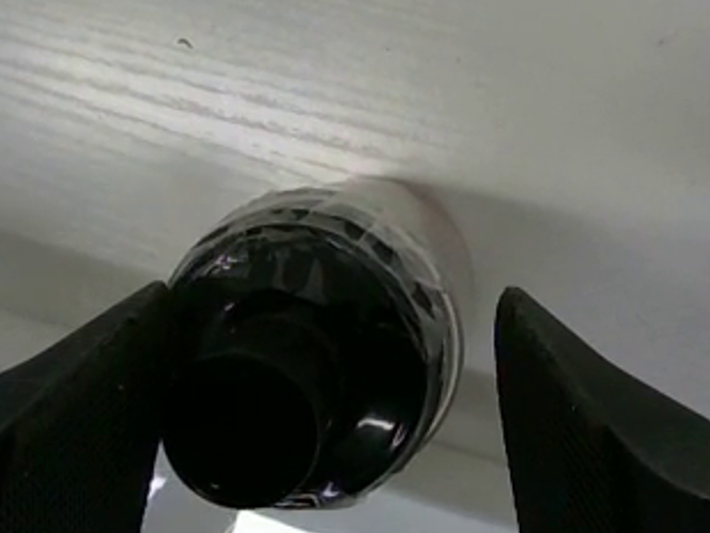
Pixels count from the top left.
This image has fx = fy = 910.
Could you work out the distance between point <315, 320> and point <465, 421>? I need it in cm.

About 12.5 centimeters.

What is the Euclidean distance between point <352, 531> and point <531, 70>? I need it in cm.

About 15.0 centimeters.

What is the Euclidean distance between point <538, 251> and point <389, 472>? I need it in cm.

About 11.4 centimeters.

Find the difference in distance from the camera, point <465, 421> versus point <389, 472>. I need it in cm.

About 10.4 centimeters.

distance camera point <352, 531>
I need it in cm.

About 28.4 centimeters.

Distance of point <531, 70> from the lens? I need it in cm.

About 25.8 centimeters.

